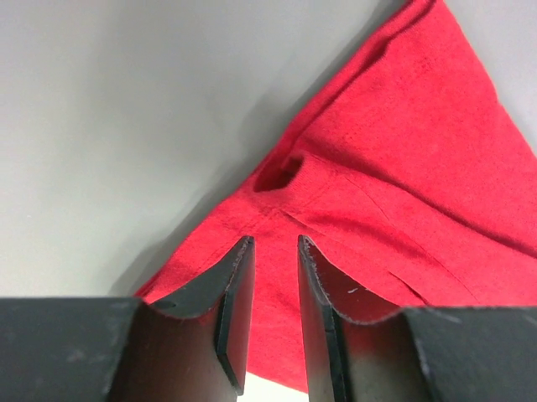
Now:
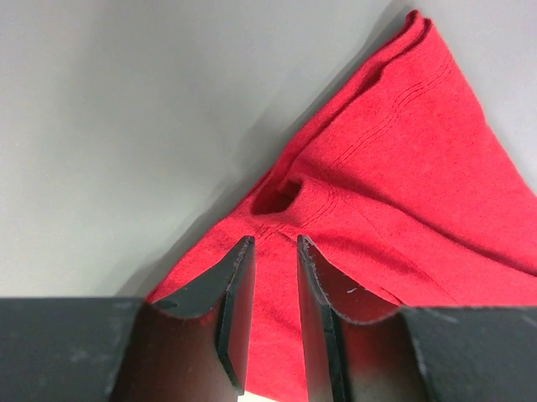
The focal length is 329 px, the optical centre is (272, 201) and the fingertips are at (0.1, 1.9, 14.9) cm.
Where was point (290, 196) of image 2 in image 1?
[293, 175]
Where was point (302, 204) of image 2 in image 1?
[305, 182]
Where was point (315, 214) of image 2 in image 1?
[319, 193]
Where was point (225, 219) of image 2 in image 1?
[228, 198]
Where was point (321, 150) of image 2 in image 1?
[325, 128]
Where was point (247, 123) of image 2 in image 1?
[248, 105]
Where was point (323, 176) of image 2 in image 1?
[327, 154]
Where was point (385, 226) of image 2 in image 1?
[392, 208]
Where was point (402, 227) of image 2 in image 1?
[409, 209]
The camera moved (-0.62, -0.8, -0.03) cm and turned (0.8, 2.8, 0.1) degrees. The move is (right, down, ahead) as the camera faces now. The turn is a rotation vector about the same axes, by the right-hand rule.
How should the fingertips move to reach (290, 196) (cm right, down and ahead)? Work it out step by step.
Same point in image 1: (293, 175)
Lens distortion: small
Without the rotation = (293, 175) rotated by (-0.8, -2.8, -0.1) degrees = (277, 180)
Parallax in y = 180 - 196 = -16 px
Pixels from centre = 180 - 201 = -21 px
Depth = (focal length · move down - pixels from centre · move ahead) / parallax = (329 · (-0.8) - (-21) · (-0.03)) / (-16) = (-263.2 - 0.63) / (-16) = -263.83 / (-16) = 16.5 cm
Right of the camera = (x - centre x) · depth / focal length = (290 - 272) · 16.5 / 329 = 0.9 cm
Down from the camera = (y - centre y) · depth / focal length = (196 - 201) · 16.5 / 329 = -0.3 cm
Offset = (right, down, depth) - fingertips = (0.9, -0.3, 16.5) - (0.1, 1.9, 14.9) = (0.8, -2.2, 1.6) cm
Between the fingers? no
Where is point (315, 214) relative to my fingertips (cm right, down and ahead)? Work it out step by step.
Same point in image 1: (319, 193)
Lens distortion: small, but the point shifts too little to triangulate reliably
Depth by eye ≈ 15.0 cm
Right of the camera = (x - centre x) · depth / focal length = (315 - 272) · 15.0 / 329 = 2.0 cm
Down from the camera = (y - centre y) · depth / focal length = (214 - 201) · 15.0 / 329 = 0.6 cm
Offset = (right, down, depth) - fingertips = (2.0, 0.6, 15.0) - (0.1, 1.9, 14.9) = (1.9, -1.3, 0.1) cm
Between the fingers? maybe
